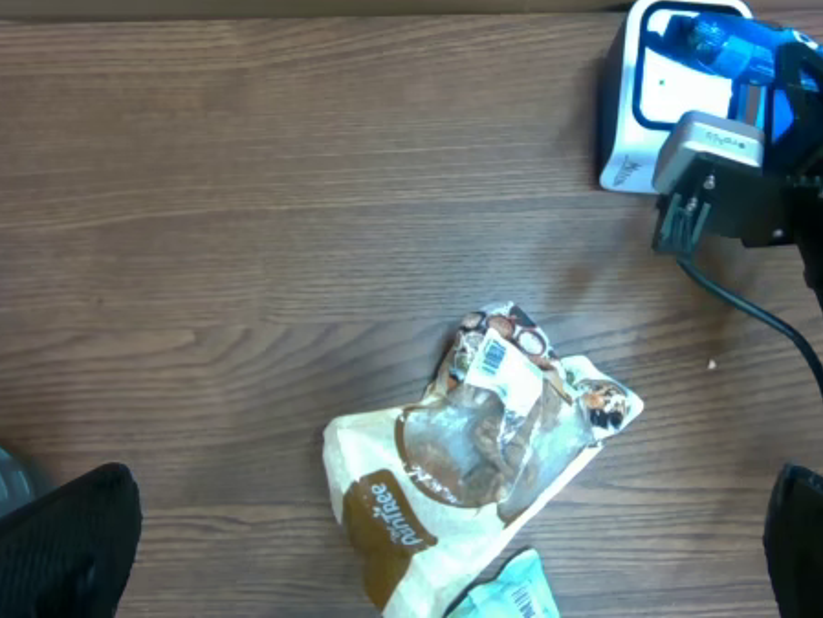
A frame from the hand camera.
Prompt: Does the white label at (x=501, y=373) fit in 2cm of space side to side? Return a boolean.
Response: False

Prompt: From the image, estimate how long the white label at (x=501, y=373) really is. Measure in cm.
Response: 5.0cm

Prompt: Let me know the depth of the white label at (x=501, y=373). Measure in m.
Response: 0.384m

